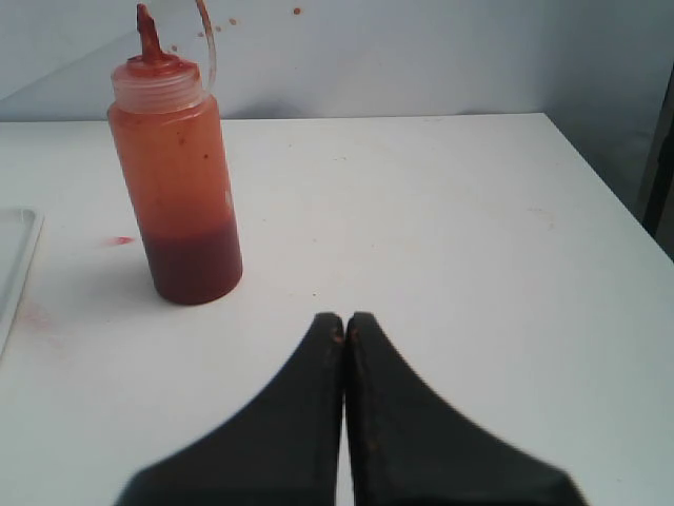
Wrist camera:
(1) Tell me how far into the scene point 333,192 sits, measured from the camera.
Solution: The distance between the lens and point 333,192 is 540 mm.
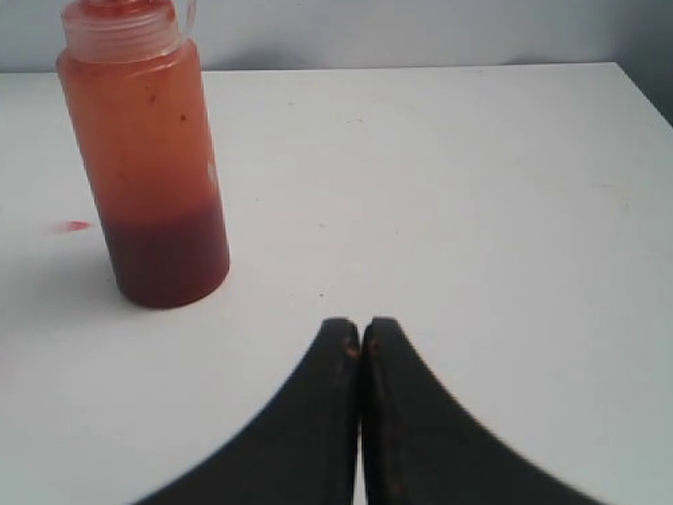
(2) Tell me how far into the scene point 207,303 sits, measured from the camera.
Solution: The distance between the lens and point 207,303 is 405 mm.
